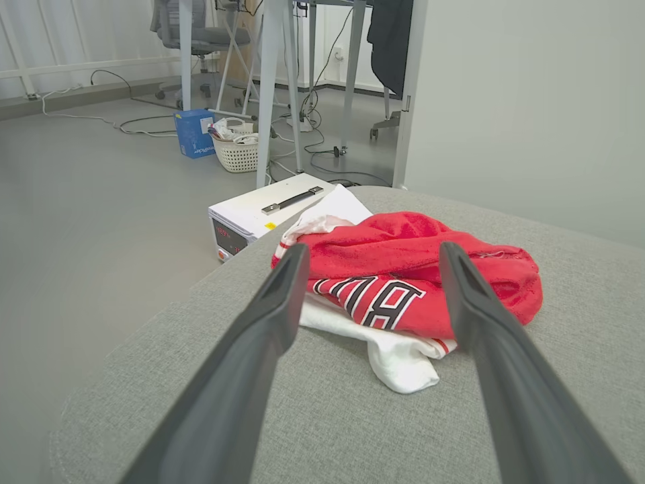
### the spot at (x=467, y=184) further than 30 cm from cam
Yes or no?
Yes

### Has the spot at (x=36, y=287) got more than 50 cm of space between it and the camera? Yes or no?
Yes

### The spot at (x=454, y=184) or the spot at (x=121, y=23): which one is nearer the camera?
The spot at (x=454, y=184)

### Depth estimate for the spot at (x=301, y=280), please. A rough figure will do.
9 cm

